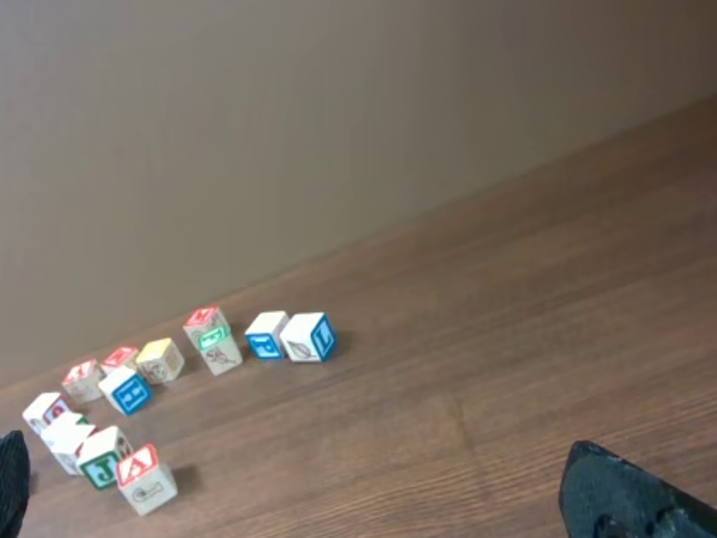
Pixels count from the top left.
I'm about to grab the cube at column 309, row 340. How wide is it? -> The cube at column 309, row 340: about 4.3 cm.
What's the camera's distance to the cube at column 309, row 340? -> Looks like 44.2 cm.
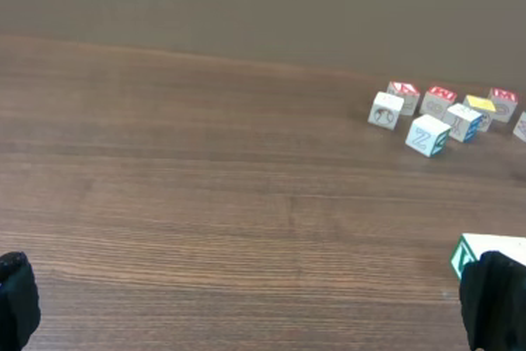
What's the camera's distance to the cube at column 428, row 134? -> Looks like 46.8 cm.
